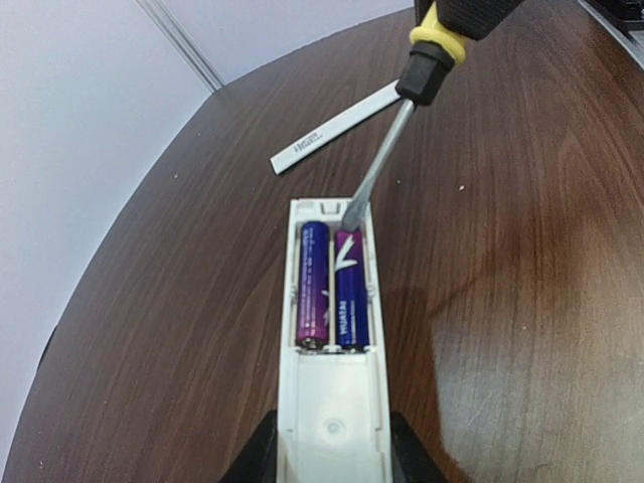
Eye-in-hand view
Q: Estimate the distance that separates the white remote control @ (x=332, y=403) and the thin white cover strip @ (x=337, y=128).
A: approx. 0.246 m
Q: What's the distance from my viewpoint to the thin white cover strip @ (x=337, y=128)?
A: approx. 0.279 m
Q: camera distance: pixel (x=536, y=97) less than the white remote control @ (x=332, y=403)? True or false?
A: false
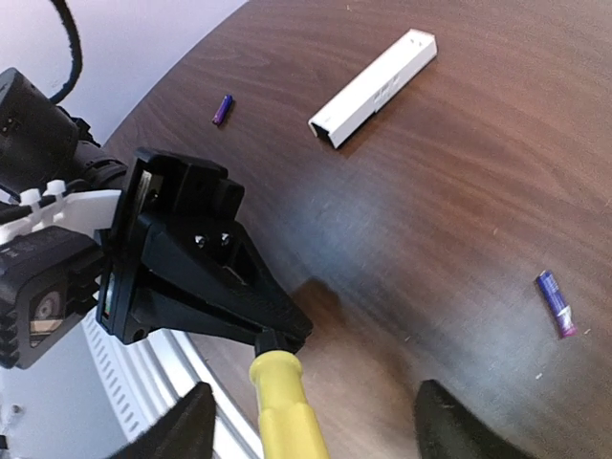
Q: Estimate the distance that separates the yellow handle @ (x=283, y=403) and the white remote control @ (x=375, y=89).
A: approx. 0.250 m
Q: What's the distance from my viewpoint to the yellow handle @ (x=283, y=403)?
A: approx. 0.085 m
Q: camera distance: the white remote control @ (x=375, y=89) less than pixel (x=322, y=334)? True or false?
A: false
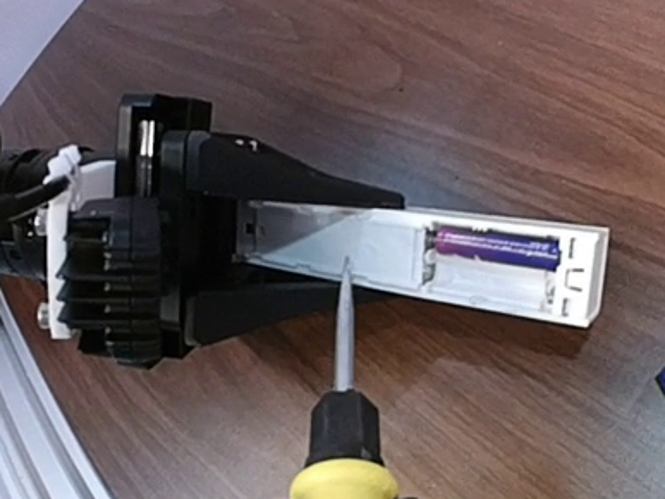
Q: Estimate the distance that separates the remote @ (x=464, y=262) and pixel (x=664, y=338).
A: approx. 0.083 m
Q: What's the distance from my viewpoint to the remote @ (x=464, y=262)?
A: approx. 0.192 m
Q: camera distance: pixel (x=12, y=102) less than the yellow-handled screwdriver @ (x=347, y=486)? True or false?
A: false
